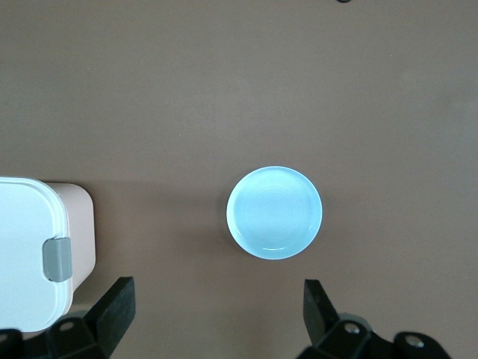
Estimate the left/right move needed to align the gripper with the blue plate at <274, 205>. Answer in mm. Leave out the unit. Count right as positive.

81

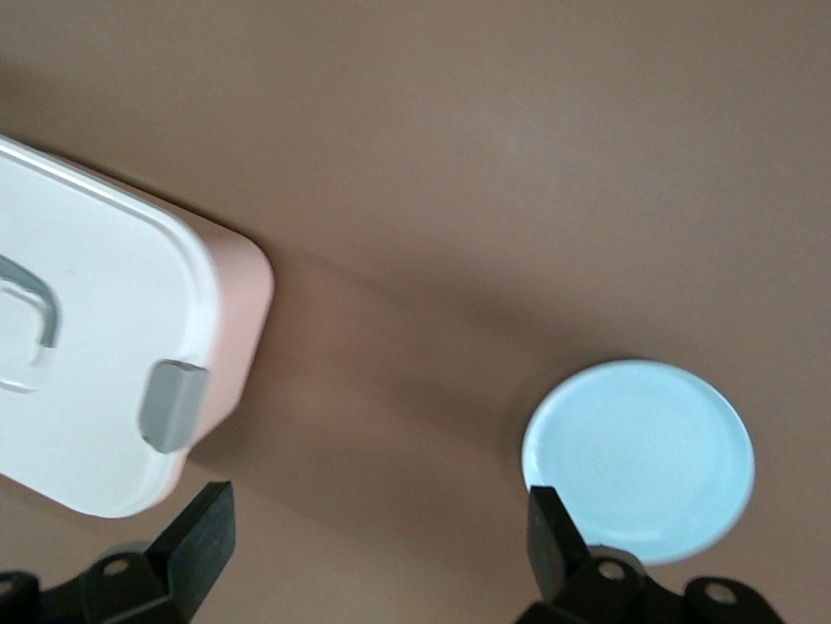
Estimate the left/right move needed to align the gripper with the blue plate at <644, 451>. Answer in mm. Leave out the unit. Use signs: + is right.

210

